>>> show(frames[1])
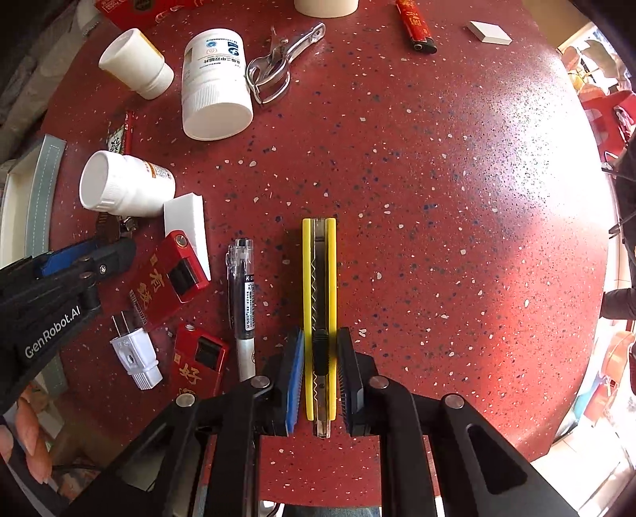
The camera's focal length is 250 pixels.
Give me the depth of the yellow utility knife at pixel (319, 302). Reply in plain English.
It's 0.121 m away.
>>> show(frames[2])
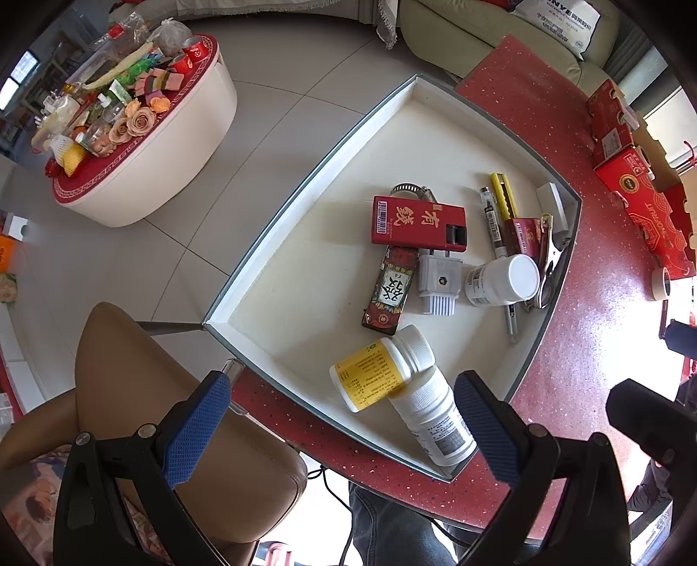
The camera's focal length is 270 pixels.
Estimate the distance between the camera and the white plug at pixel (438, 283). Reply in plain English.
Looks like 0.173 m.
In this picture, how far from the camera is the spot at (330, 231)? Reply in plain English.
That's 0.196 m.
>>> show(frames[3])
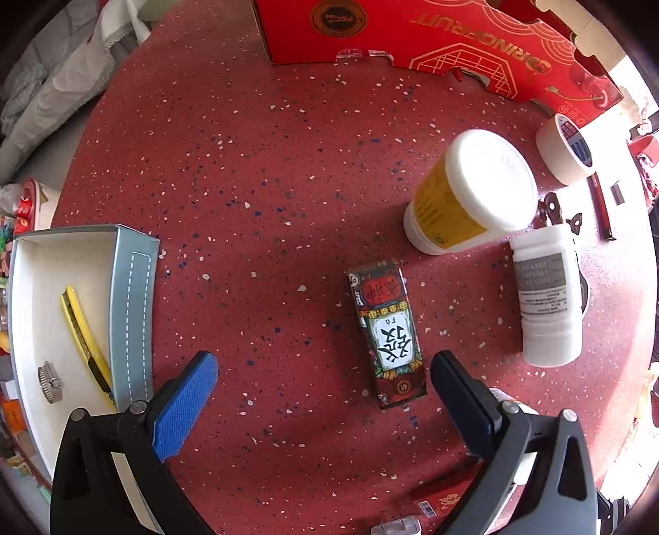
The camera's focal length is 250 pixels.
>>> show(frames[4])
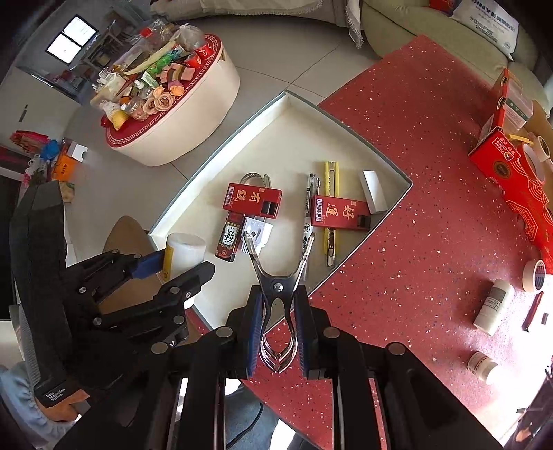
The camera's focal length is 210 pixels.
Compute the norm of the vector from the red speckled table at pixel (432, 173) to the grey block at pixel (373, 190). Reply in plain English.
Somewhere around 0.103 m.
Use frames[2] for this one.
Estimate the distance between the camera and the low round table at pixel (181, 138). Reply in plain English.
It's roughly 0.555 m from the lens.
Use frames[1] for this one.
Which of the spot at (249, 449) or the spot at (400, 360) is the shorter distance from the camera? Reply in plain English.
I'd say the spot at (249, 449).
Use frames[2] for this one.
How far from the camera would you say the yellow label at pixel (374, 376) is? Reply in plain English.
The depth is 0.151 m.
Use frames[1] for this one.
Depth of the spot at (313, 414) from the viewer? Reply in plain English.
About 0.120 m.
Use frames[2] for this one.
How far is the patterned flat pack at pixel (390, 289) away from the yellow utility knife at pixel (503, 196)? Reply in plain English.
0.136 m
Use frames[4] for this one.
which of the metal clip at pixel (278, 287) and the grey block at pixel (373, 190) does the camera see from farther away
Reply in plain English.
The grey block is deeper.
